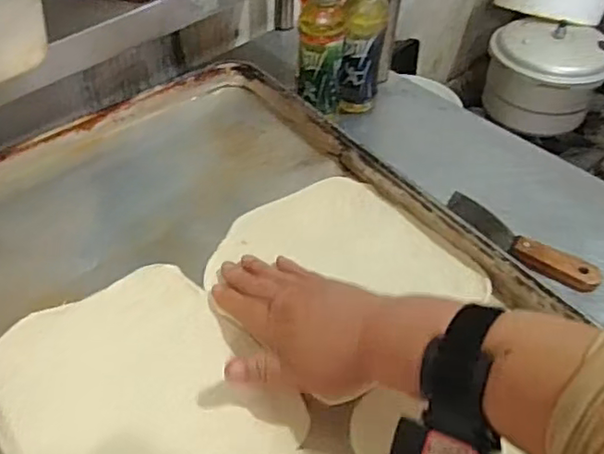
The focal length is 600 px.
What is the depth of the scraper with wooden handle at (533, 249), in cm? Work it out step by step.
Endpoints: (446, 203), (598, 288)
Real size: about 22.0 cm
Apparent size = sqrt((598 - 446)^2 + (288 - 203)^2) = 174 px
Depth = focal length * real size / apparent size = 600 * 22.0 / 174 = 75.9 cm
